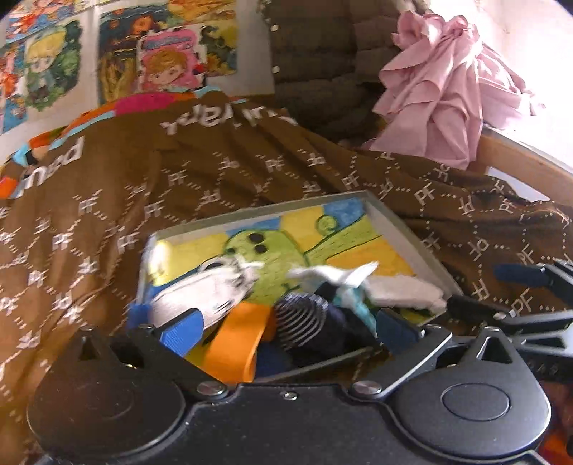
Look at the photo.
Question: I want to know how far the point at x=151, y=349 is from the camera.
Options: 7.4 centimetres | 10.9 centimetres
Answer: 7.4 centimetres

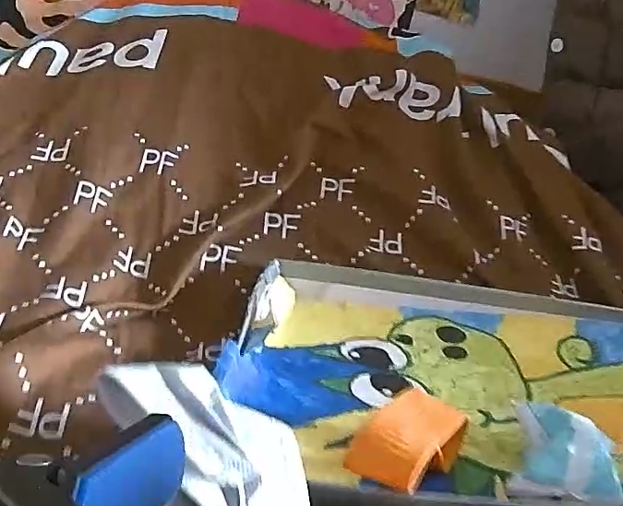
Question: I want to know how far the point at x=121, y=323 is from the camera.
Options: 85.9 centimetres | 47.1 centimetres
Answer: 47.1 centimetres

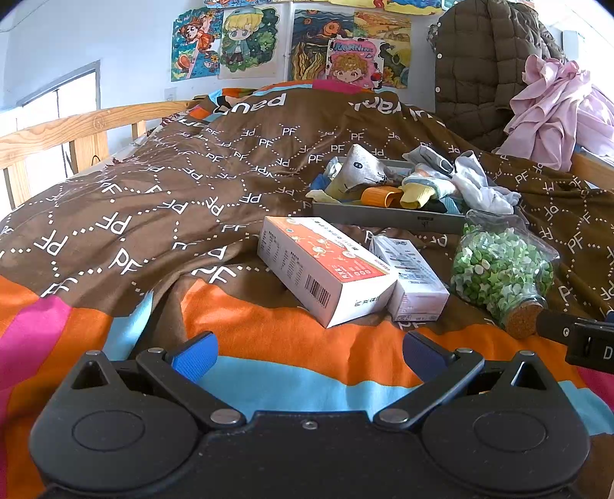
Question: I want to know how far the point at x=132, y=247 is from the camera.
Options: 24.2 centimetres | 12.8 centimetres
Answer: 24.2 centimetres

